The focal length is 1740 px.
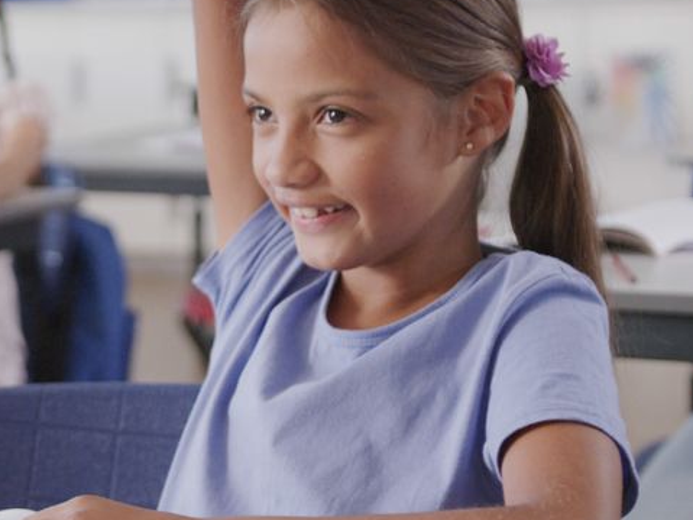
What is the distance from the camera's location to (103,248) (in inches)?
106

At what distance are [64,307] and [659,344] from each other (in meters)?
1.15

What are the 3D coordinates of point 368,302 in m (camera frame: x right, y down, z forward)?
(0.02, 0.03, 1.25)

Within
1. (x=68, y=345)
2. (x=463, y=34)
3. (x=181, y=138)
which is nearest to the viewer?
(x=463, y=34)

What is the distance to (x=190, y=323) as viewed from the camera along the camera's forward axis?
14.8 feet

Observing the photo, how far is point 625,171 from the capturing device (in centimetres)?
589

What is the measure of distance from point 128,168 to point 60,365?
878 mm

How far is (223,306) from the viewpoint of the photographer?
1323 mm

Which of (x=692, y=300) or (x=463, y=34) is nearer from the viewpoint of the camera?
(x=463, y=34)

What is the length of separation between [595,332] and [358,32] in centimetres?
24

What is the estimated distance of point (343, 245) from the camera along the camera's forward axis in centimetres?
115

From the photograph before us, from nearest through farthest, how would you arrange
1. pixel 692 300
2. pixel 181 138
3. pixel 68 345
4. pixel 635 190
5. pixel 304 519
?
pixel 304 519 < pixel 692 300 < pixel 68 345 < pixel 181 138 < pixel 635 190

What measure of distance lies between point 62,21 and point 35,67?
234 mm

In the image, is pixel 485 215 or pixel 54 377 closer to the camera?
pixel 485 215

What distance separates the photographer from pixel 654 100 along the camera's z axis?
18.7 ft

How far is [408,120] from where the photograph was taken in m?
1.15

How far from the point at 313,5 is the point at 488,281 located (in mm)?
214

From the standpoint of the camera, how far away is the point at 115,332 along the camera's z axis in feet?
8.79

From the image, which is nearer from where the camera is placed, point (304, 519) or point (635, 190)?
point (304, 519)

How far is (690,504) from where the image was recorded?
2.03 meters

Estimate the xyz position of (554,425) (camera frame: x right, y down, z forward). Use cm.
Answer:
(12, 9, 101)

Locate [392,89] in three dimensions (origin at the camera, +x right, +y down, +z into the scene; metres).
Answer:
(0.03, -0.11, 1.14)
